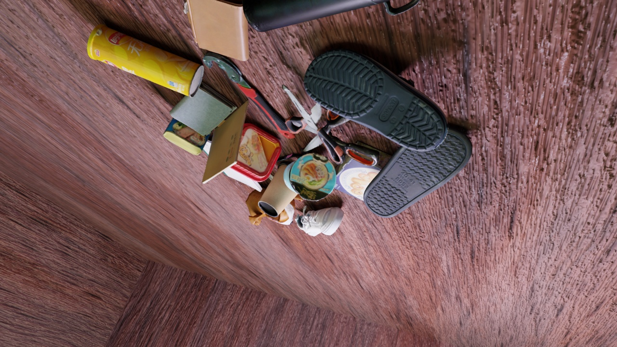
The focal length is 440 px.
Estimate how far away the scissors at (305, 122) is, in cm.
86.5
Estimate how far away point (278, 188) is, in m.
1.097
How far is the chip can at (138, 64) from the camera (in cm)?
88.0
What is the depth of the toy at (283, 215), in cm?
129.0
